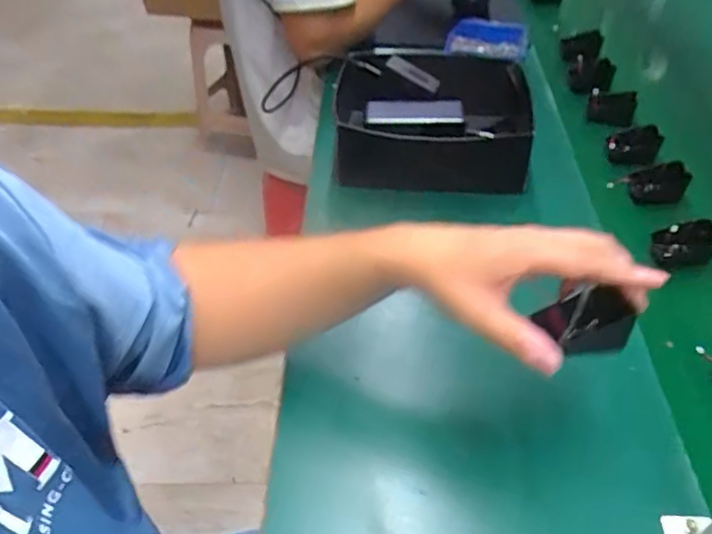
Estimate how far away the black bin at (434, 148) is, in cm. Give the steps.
Edges: (334, 118), (534, 118)
Physical span: about 24.8 cm
Span in pixels = 534 - 334 = 200 px
Focal length: about 590 px
Distance = focal length * physical span / span in pixels = 590 * 24.8 / 200 = 73.2 cm
